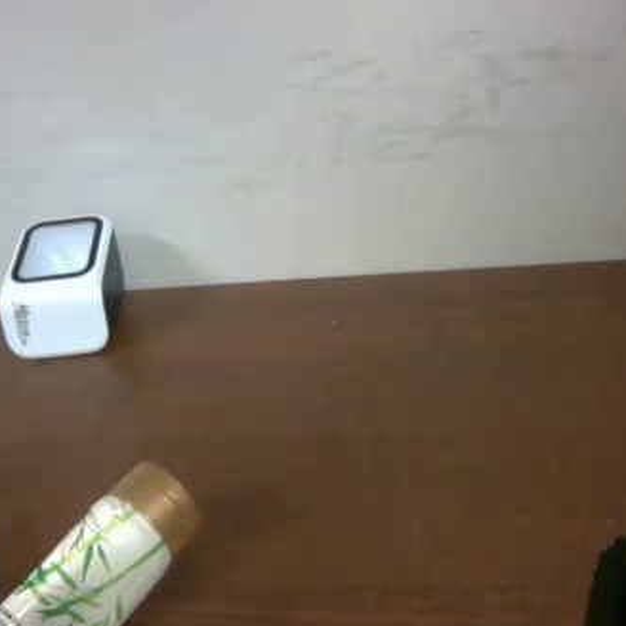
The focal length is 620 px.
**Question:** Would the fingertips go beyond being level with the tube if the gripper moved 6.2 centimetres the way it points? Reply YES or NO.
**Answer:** NO.

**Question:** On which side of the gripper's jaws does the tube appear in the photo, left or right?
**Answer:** Left.

